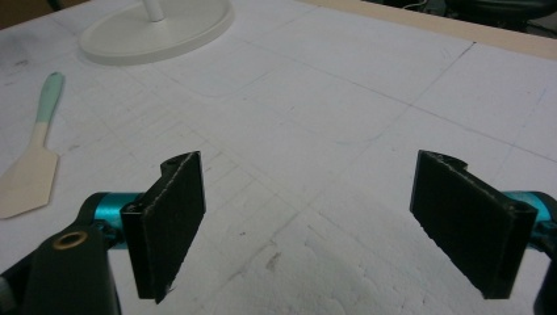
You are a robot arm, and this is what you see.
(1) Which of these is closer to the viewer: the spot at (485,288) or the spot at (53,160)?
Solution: the spot at (485,288)
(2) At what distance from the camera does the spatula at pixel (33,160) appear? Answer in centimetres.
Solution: 22.3 cm
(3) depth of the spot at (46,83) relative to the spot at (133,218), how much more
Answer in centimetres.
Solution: 24.6 cm
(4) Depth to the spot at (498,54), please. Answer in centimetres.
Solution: 24.4 cm
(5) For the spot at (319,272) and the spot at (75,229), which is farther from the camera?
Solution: the spot at (319,272)
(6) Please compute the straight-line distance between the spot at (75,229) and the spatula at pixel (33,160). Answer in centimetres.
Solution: 21.7 cm
